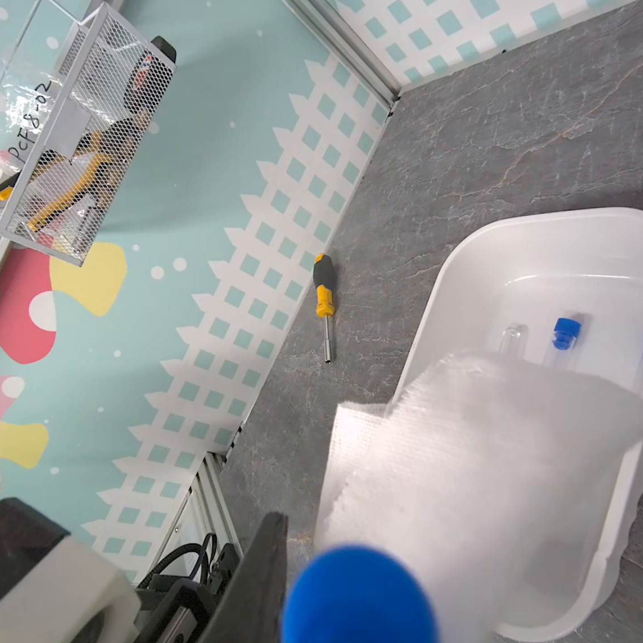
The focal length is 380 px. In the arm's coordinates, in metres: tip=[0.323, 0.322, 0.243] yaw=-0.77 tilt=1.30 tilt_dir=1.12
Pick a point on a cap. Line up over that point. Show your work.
Cap: at (360, 608)
Spot straight below the gripper: (589, 600)
Offset right in the image ≈ 0.022 m, ignoring height (the point only appears left of the landing spot because of the viewpoint)
Offset up in the image ≈ -0.014 m
Image right, in the arm's axes = (cos(yaw), sin(yaw)) = (cos(-0.77), sin(-0.77)) = (0.718, -0.696)
Image up, in the arm's axes = (-sin(yaw), cos(yaw)) = (0.696, 0.718)
Move = offset right · image right + offset up · image up = 0.022 · (0.718, -0.696) + (-0.014) · (0.696, 0.718) = (0.006, -0.025) m
Target = tip + move = (0.323, 0.322) + (0.006, -0.025) = (0.329, 0.297) m
Distance to move = √(0.006² + (-0.025)²) = 0.026 m
Lined up before the move (within 0.02 m)? 0.026 ≥ 0.02, so no
